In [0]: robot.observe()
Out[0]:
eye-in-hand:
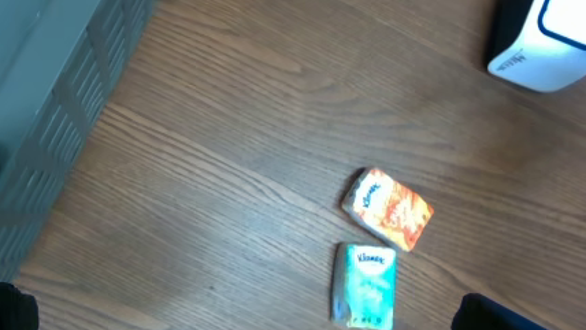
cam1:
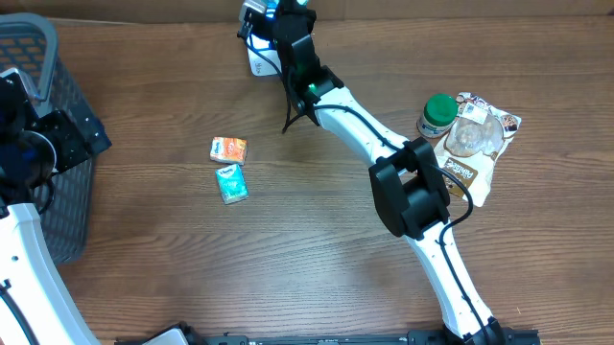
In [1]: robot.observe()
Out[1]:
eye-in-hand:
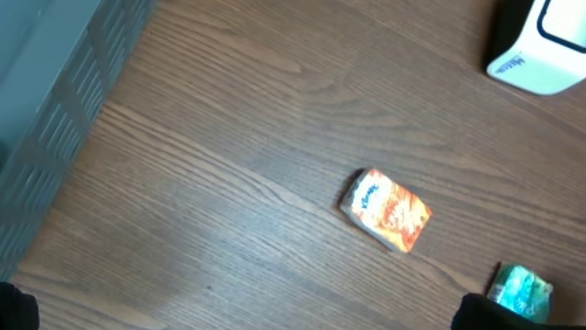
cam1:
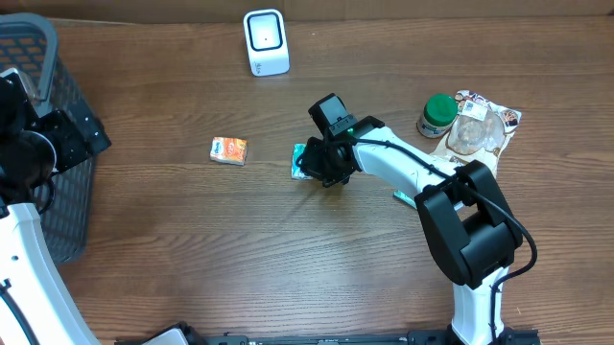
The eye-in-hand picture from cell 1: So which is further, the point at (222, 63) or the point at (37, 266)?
the point at (222, 63)
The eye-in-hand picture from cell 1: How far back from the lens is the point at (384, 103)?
approximately 48.3 cm
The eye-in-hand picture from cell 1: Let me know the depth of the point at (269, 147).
approximately 44.2 cm
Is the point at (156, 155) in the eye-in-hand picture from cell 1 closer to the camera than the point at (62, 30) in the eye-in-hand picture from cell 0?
nope
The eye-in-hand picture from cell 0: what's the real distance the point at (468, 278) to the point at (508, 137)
approximately 16.2 cm
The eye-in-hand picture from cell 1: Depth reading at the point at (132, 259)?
approximately 39.2 cm
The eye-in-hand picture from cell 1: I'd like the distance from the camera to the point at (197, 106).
approximately 42.7 cm
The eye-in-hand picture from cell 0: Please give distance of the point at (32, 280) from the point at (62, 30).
approximately 26.5 cm
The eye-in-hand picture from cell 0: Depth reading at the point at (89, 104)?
approximately 31.8 cm
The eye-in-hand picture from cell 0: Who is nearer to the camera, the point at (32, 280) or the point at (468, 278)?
the point at (32, 280)
